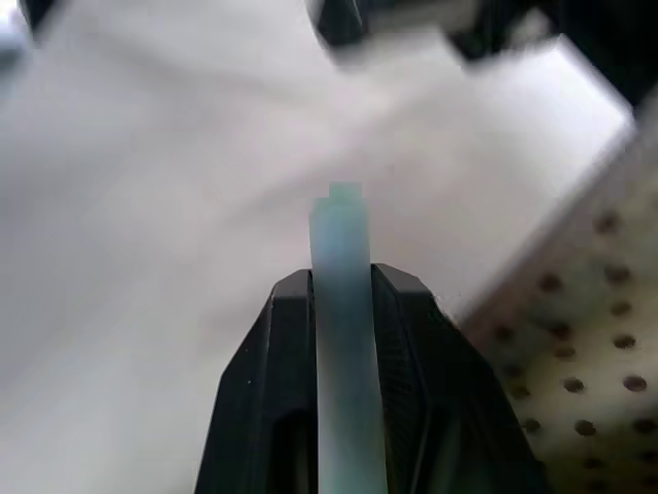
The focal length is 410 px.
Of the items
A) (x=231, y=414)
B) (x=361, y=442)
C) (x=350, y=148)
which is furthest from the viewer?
(x=350, y=148)

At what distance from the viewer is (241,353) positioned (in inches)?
2.65

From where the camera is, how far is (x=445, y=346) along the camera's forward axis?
2.60 inches

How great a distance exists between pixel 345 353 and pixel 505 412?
3.9cm

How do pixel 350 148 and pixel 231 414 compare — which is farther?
pixel 350 148

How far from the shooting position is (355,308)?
94mm

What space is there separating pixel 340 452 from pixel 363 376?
0.056 feet

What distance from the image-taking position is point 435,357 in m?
0.064

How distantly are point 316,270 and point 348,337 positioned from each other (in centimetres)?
1.7

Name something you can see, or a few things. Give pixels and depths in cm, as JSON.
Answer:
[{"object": "pale green marker", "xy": [344, 341], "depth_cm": 9.2}]

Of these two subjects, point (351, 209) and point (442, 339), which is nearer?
point (442, 339)

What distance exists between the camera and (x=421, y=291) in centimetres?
8.0

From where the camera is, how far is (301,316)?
0.072 metres

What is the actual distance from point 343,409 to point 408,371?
0.032m

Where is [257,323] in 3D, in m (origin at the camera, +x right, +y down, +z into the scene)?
(-0.012, 0.014, 0.073)

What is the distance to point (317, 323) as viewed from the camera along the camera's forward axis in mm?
92

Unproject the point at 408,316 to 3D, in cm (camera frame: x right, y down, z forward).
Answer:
(1.5, 1.2, 7.2)

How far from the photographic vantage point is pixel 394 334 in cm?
7.4
